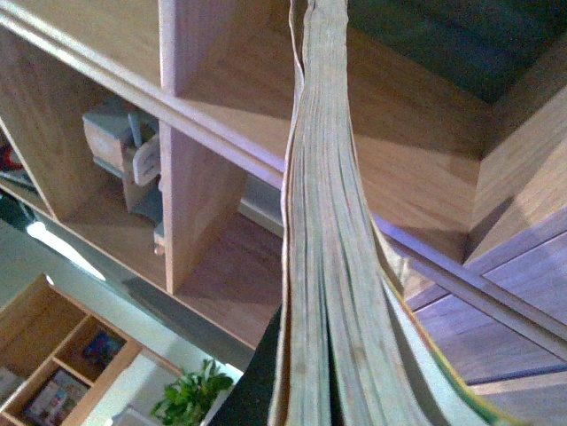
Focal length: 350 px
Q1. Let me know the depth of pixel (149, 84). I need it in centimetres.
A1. 36.1cm

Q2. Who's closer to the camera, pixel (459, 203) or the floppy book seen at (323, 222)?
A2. The floppy book seen at (323, 222)

